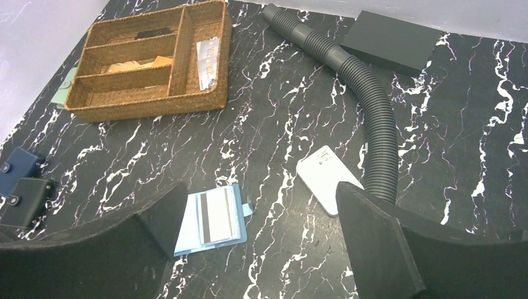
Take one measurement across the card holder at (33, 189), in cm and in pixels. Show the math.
True span ≈ 10.3 cm
Edges: (22, 227), (29, 177)
Span in pixels = √((29 - 22)² + (227 - 177)²) = 50 px
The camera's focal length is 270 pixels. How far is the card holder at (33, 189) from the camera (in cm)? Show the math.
Depth = focal length × true span / span in pixels = 270 × 10.3 / 50 = 55.6 cm
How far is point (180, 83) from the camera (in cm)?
58.0
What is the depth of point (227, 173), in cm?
51.0
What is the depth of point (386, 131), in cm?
43.5
